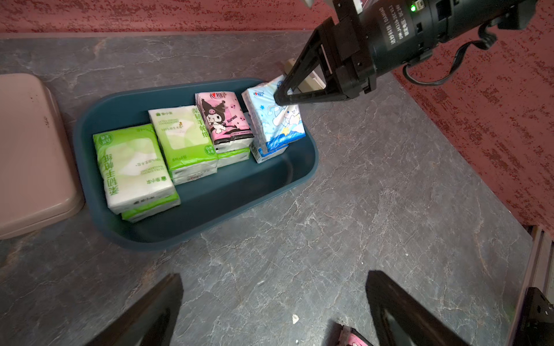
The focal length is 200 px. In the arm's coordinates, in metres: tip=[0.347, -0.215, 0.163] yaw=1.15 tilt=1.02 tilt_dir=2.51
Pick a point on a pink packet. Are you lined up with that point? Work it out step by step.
Pink packet: pixel (218, 105)
Going straight down, the gripper lands at: (231, 287)
Offset right in the picture: about -0.046 m
Offset up in the picture: about 0.191 m
Picture right, in the arm's axes = (cos(yaw), sin(yaw)) = (cos(1.15), sin(1.15)) = (0.408, 0.913)
Picture up, in the arm's axes = (-sin(yaw), cos(yaw)) = (-0.913, 0.408)
Move = offset right * picture right + offset up * picture up = -0.046 * (0.408, 0.913) + 0.191 * (-0.913, 0.408) = (-0.193, 0.036) m
New position = tip + move = (0.347, -0.215) + (-0.193, 0.036) = (0.154, -0.179) m
Distance to move = sqrt((-0.193)^2 + 0.036^2) = 0.196 m
Lined up (within 0.02 m)? 0.196 >= 0.02, so no
